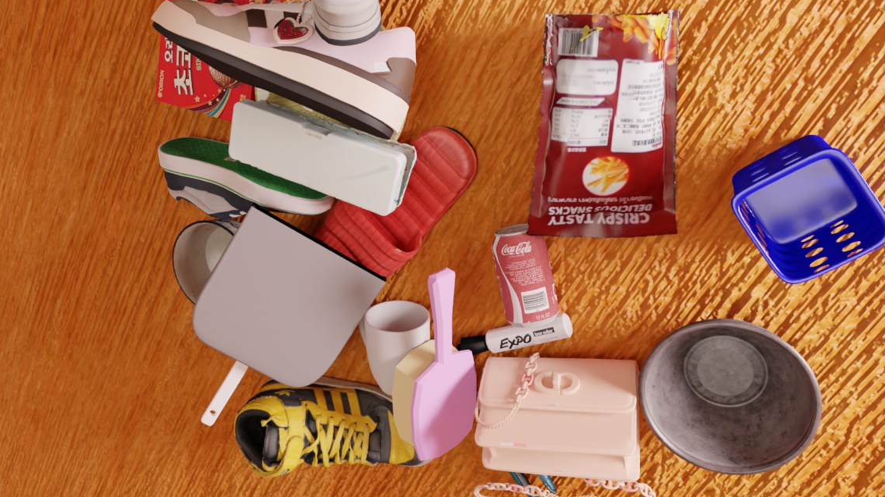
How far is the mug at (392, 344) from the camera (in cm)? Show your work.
Edge pixels: (391, 300), (391, 394)
Actual span across the view: about 10.6 cm
Span in pixels = 394 - 300 = 94 px
Focal length: about 720 px
Depth = focal length * actual span / span in pixels = 720 * 10.6 / 94 = 81.2 cm
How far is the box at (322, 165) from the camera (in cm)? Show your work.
Edge pixels: (231, 129), (408, 183)
Actual span across the view: about 19.2 cm
Span in pixels = sqrt((408 - 231)^2 + (183 - 129)^2) = 185 px
Depth = focal length * actual span / span in pixels = 720 * 19.2 / 185 = 74.7 cm
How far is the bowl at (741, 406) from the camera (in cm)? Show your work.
Edge pixels: (638, 396), (821, 396)
Actual span across the view: about 16.8 cm
Span in pixels = 821 - 638 = 183 px
Depth = focal length * actual span / span in pixels = 720 * 16.8 / 183 = 66.1 cm
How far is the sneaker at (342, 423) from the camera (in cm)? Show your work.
Edge pixels: (236, 419), (426, 463)
Actual span across the view: about 22.5 cm
Span in pixels = sqrt((426 - 236)^2 + (463 - 419)^2) = 195 px
Depth = focal length * actual span / span in pixels = 720 * 22.5 / 195 = 83.1 cm
